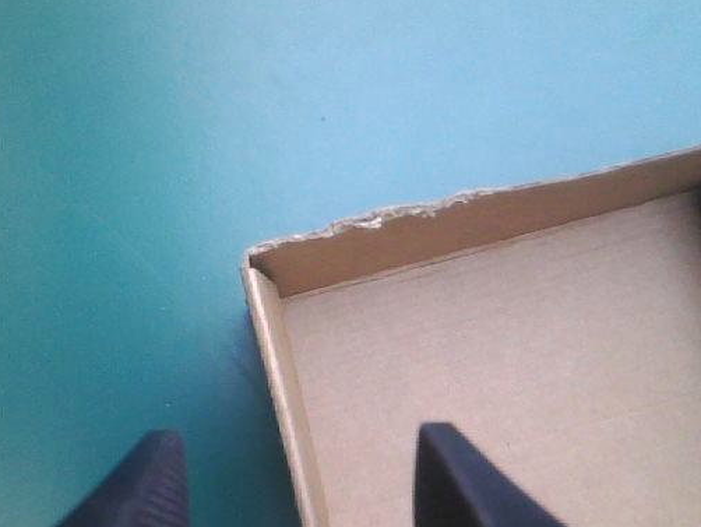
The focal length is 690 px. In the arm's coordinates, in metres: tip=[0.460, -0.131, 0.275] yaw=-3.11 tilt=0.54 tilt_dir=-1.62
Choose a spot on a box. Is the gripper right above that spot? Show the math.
Box: at (522, 357)
Spot straight below the gripper: (277, 437)
Gap right in the image ≈ 0.113 m
Gap up in the image ≈ 0.033 m
Image right, in the arm's axes = (cos(yaw), sin(yaw)) = (cos(-3.11), sin(-3.11)) = (-1.000, -0.032)
Image up, in the arm's axes = (-sin(yaw), cos(yaw)) = (0.032, -1.000)
Move = gap right * image right + gap up * image up = 0.113 * (-1.000, -0.032) + 0.033 * (0.032, -1.000) = (-0.112, -0.037) m
Goal = tip + move = (0.460, -0.131) + (-0.112, -0.037) = (0.348, -0.168) m
Length of the move = sqrt((-0.112)^2 + (-0.037)^2) = 0.118 m
Lined up (within 0.02 m)? 0.118 >= 0.02, so no
